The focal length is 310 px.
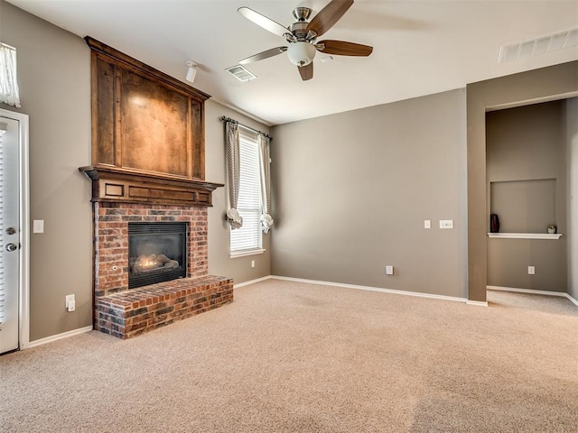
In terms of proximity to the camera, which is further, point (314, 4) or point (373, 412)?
point (314, 4)

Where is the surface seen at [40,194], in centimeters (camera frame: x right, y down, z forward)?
(-231, -21, 283)

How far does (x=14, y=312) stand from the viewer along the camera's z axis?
2652mm

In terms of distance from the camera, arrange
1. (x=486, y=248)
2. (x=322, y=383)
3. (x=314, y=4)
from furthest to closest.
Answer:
(x=486, y=248) → (x=314, y=4) → (x=322, y=383)

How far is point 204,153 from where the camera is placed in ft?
15.1

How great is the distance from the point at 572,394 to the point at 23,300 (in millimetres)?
4273

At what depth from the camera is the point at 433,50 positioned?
3.38 m

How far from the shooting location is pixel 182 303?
350 cm

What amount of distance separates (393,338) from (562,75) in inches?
150

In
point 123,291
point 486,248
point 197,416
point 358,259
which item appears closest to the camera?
point 197,416

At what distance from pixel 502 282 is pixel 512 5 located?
4097 mm

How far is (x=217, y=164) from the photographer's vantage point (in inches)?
192

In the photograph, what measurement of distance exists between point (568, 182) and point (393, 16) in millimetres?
3781

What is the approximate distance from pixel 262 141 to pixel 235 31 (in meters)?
2.80

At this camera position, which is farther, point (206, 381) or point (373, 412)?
point (206, 381)

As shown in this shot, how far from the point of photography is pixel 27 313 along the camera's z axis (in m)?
2.71

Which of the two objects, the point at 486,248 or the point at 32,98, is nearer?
the point at 32,98

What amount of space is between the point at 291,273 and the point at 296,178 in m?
1.83

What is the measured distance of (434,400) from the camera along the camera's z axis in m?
1.93

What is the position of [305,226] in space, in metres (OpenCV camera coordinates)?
(0.31, 0.19, 5.70)

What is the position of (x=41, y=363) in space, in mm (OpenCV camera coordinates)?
(-1976, 1177, 2432)

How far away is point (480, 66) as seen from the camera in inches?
146

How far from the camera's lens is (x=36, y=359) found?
2508 millimetres
